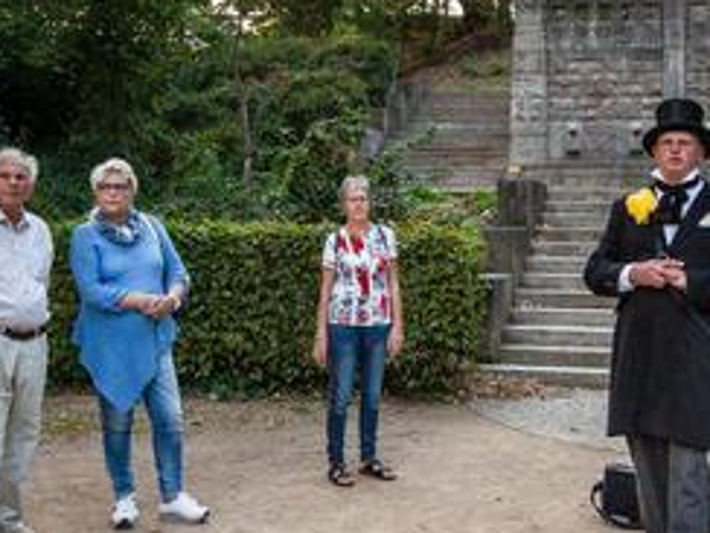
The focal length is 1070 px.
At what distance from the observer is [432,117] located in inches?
823

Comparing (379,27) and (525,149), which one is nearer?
(525,149)

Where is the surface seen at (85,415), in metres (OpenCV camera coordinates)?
(-2.08, 1.16, 8.49)

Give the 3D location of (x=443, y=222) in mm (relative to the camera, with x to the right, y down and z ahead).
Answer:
(811, -390, 9617)

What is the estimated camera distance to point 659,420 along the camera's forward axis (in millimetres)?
4166

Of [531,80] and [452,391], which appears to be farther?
[531,80]

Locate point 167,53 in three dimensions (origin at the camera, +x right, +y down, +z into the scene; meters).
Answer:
(-2.48, -2.84, 14.59)

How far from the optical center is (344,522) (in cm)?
581

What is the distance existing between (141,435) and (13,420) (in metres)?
2.60

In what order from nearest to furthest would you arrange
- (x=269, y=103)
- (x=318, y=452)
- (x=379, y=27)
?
(x=318, y=452)
(x=269, y=103)
(x=379, y=27)

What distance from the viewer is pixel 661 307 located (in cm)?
424

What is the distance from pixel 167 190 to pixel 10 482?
731 cm

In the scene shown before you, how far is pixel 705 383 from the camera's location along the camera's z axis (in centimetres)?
412

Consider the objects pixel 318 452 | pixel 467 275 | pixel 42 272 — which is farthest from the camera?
pixel 467 275

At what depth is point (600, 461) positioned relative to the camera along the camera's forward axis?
6.94m

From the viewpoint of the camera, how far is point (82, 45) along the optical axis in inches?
553

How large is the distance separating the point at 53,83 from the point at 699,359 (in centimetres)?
1194

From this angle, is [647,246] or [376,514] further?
[376,514]

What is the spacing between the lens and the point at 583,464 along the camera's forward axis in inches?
271

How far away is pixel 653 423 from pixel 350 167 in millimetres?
7144

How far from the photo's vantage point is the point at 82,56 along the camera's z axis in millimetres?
14130

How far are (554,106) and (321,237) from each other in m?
10.3

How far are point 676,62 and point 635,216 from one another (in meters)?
14.2
